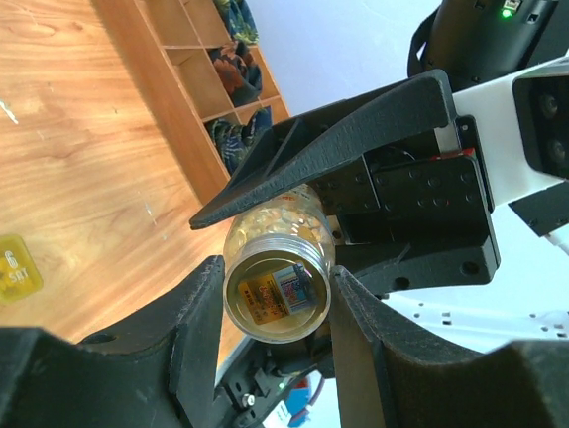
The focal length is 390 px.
Distance of the spot at pixel (223,414) from the lens?
Options: 3.1 in | 6.0 in
3.1 in

Between the spot at pixel (42,0) and the spot at pixel (200,15), how far is it?
Options: 4.3 in | 2.1 in | 18.4 in | 8.9 in
8.9 in

Find the depth of the spot at pixel (361,313).
Options: 6.2 in | 2.1 in | 3.6 in
3.6 in

